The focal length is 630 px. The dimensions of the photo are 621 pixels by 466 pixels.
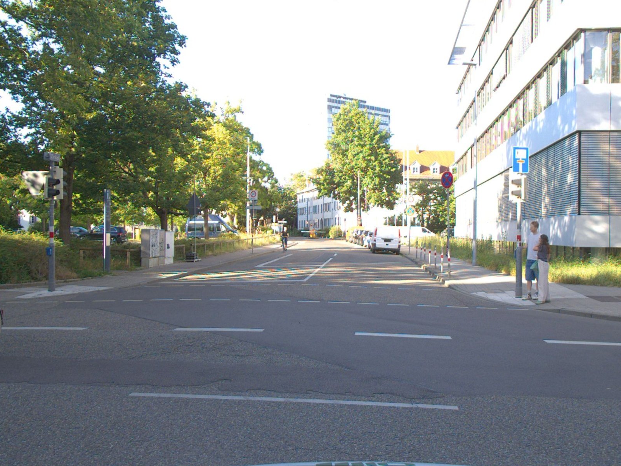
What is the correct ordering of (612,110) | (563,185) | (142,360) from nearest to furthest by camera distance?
(142,360), (612,110), (563,185)

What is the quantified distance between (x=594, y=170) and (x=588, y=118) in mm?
1895

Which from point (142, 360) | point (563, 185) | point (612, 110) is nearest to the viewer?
point (142, 360)

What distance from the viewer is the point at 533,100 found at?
3208 cm

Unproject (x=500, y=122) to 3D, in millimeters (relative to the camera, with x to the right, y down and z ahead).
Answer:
(12844, -7129, 42032)

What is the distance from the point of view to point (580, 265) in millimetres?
20418

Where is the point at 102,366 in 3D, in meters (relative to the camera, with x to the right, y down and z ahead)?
(-2.40, 1.47, 7.32)

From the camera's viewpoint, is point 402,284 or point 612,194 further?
point 612,194

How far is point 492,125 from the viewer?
149 feet

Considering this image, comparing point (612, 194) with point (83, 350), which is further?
point (612, 194)

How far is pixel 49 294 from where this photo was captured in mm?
16748

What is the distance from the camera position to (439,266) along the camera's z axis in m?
26.3

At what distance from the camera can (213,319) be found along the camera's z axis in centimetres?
1119

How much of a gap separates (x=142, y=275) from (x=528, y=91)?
74.5ft

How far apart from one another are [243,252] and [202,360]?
34.2 meters

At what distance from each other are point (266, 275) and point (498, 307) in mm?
10652

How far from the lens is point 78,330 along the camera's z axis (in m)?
10.1

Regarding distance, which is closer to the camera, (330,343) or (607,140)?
(330,343)

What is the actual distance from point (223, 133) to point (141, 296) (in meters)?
26.7

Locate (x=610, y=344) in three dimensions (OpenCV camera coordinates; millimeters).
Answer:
(4349, 1538, 8940)

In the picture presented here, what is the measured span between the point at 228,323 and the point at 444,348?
12.7 ft

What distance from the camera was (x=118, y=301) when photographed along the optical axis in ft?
48.2

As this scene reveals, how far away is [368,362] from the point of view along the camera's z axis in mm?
7456
